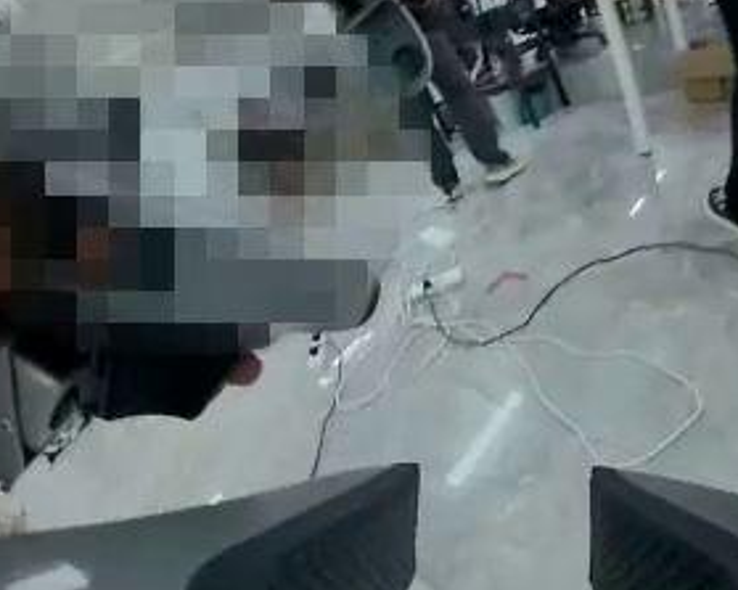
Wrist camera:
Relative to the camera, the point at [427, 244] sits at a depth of 180.1 centimetres.
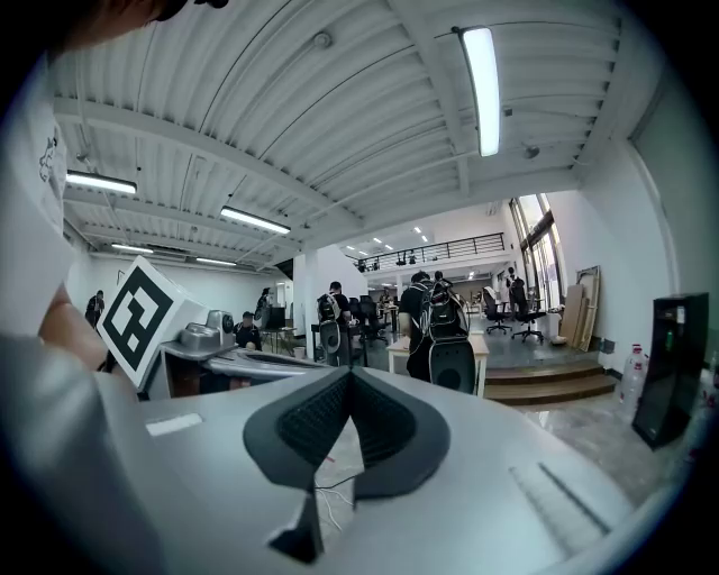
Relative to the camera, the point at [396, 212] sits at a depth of 275.7 centimetres.
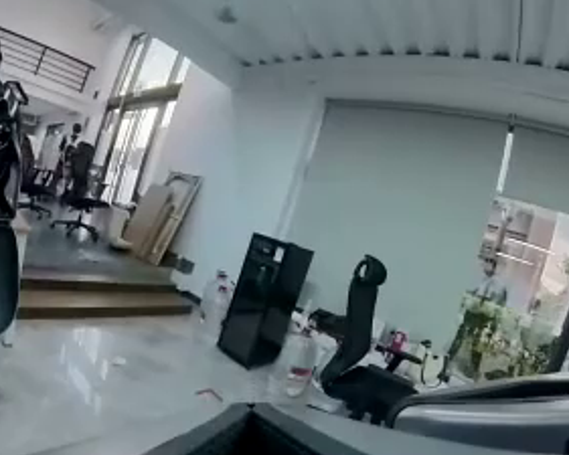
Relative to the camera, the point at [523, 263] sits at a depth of 214.5 centimetres.
